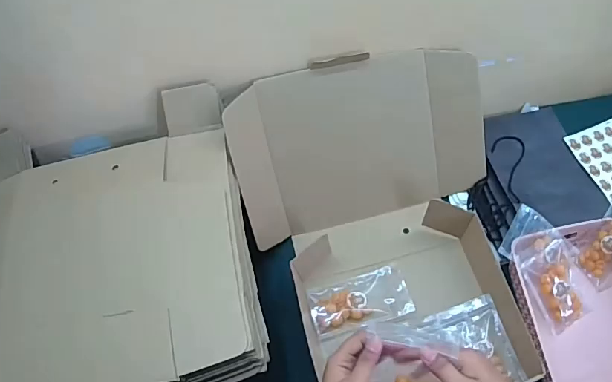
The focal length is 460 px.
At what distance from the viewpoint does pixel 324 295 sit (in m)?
0.79

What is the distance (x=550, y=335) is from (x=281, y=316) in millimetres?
456

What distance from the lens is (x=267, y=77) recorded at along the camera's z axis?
746mm

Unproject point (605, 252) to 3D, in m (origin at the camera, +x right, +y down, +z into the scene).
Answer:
(0.528, 0.125, 0.686)

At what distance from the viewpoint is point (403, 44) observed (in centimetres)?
75.2

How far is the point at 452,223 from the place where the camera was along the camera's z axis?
78.7 cm

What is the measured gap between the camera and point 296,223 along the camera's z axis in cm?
86.9

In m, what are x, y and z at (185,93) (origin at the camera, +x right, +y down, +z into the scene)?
(-0.200, -0.152, 0.714)

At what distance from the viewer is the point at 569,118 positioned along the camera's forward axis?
899 millimetres

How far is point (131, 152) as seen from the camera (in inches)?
28.16

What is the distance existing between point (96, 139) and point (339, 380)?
23.74 inches

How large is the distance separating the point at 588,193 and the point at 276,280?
2.033ft

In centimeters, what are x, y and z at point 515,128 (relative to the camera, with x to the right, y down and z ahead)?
(44.8, -13.3, 89.9)

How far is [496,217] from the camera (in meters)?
0.79

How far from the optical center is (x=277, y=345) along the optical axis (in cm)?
73.0
